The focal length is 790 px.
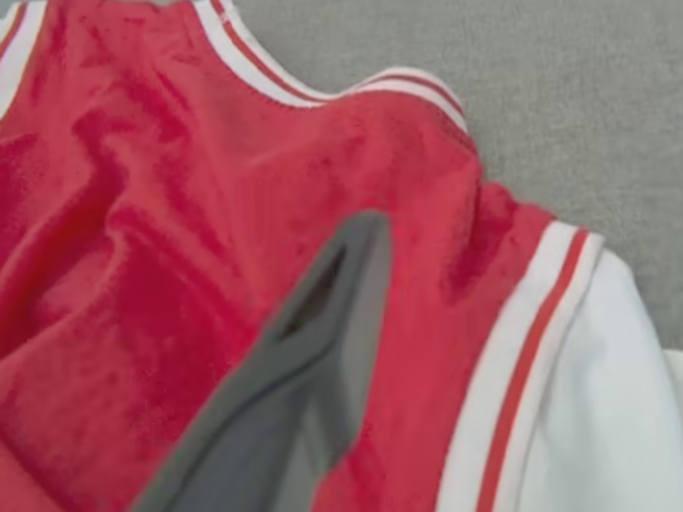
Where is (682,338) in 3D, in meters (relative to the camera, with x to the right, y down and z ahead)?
(0.088, 0.022, 0.194)

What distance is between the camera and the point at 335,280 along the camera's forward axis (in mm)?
98

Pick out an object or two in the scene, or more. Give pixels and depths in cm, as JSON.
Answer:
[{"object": "garment", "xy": [75, 261], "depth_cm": 25.7}]

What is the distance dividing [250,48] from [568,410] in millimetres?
195

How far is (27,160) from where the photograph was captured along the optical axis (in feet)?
0.981

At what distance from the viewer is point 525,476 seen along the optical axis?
0.171 m

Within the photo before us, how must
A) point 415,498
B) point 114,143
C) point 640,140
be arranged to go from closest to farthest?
point 415,498, point 640,140, point 114,143

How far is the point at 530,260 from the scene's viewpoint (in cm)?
20.5

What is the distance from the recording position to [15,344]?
0.235 m

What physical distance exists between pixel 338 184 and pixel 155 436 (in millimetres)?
78

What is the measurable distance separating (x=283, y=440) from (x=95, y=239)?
194 mm

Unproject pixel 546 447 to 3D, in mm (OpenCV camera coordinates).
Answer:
(45, 43, 174)

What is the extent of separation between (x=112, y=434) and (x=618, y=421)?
4.59 inches

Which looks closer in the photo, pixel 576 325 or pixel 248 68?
pixel 576 325

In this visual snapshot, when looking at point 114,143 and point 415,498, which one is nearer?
point 415,498

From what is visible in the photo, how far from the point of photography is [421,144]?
228mm

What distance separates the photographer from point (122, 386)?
207 millimetres

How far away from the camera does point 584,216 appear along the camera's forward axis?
0.229 meters
